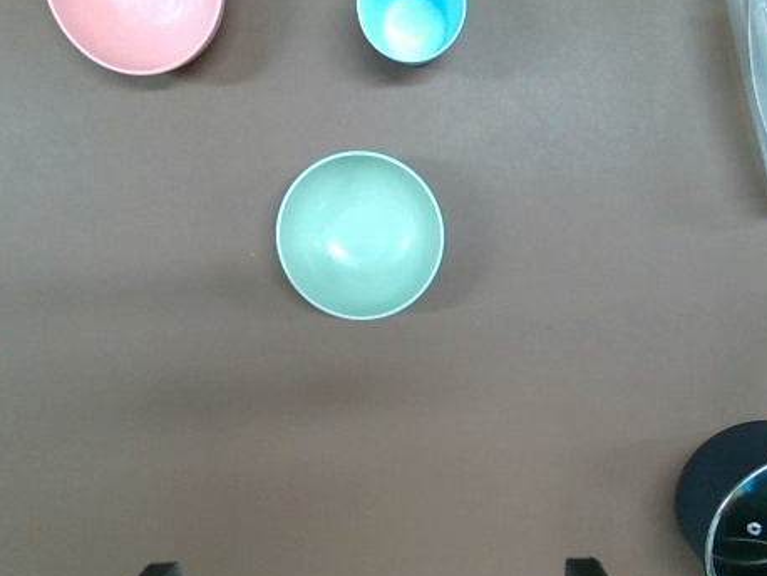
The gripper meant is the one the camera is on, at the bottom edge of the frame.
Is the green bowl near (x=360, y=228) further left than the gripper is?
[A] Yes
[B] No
A
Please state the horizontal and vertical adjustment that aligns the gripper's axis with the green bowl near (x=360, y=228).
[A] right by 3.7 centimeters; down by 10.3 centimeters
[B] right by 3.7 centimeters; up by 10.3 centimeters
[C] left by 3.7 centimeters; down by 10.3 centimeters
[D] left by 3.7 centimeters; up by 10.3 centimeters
D
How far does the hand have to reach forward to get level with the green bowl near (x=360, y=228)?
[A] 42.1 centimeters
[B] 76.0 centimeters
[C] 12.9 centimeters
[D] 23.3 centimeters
A
